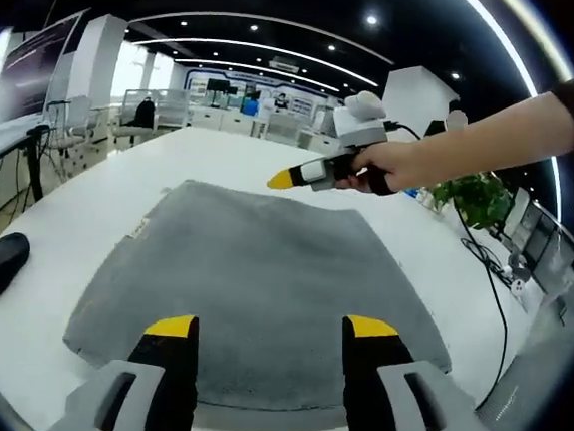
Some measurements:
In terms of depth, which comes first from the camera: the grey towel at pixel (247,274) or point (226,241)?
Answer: The grey towel at pixel (247,274).
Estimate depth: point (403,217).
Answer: 56.2 cm.
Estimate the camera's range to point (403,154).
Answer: 21.3 cm.
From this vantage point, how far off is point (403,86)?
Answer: 296.3 cm.
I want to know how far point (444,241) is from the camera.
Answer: 50.5 cm.
